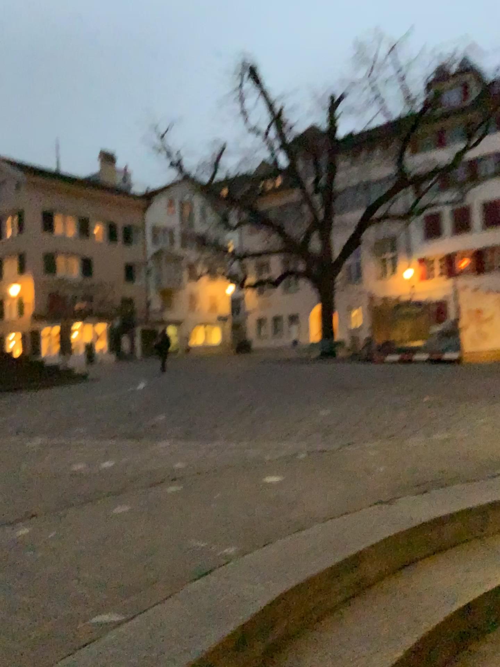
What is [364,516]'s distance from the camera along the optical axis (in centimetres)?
252

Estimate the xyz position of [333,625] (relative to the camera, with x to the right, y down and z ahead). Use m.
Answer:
(0.27, 0.96, 1.79)

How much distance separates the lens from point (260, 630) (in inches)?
61.7

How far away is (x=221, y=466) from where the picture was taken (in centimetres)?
403

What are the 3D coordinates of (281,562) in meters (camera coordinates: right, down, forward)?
(0.12, 0.86, 2.02)

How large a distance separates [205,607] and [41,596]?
0.57 m

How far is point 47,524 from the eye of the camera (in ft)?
9.12

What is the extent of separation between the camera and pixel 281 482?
3.38 m

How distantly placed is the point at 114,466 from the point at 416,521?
237cm

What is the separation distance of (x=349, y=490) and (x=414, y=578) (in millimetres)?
843

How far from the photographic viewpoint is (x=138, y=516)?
2771 mm

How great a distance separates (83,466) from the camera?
161 inches

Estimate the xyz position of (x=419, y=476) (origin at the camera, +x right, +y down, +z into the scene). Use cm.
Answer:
(98, 86, 319)

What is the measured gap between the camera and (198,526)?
2508 millimetres

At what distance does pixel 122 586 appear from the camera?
6.09 ft
